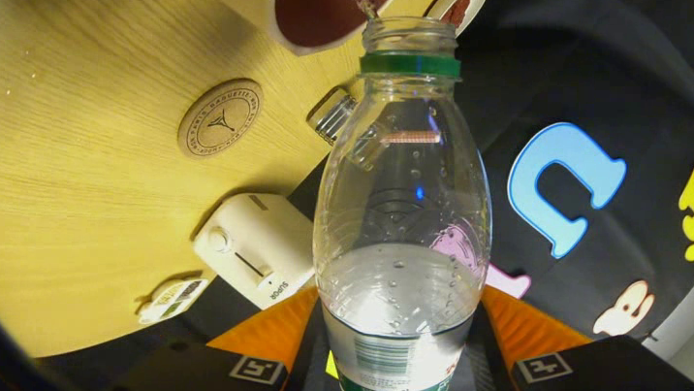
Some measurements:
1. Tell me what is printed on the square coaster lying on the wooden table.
The coaster is round, not square; it shows an Eiffel Tower-like design.
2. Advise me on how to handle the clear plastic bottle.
Grip it gently around the body and keep it upright, since it looks open and holds liquid.
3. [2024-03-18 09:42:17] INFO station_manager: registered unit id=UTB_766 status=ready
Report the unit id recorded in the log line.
The recorded unit id is UTB_766.
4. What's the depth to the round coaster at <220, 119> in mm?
Approximately 280 mm
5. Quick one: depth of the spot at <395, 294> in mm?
Approximately 94 mm
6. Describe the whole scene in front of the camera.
A clear plastic bottle, partly filled with liquid, stands out in front of the gripper's orange and black fingers. On one side is a light wooden surface with a round coaster, a small white toaster-like appliance and a few other items. On the other side is a dark surface with a light blue U-shaped piece and other colourful shapes.
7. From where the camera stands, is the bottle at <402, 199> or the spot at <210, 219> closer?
The bottle at <402, 199>
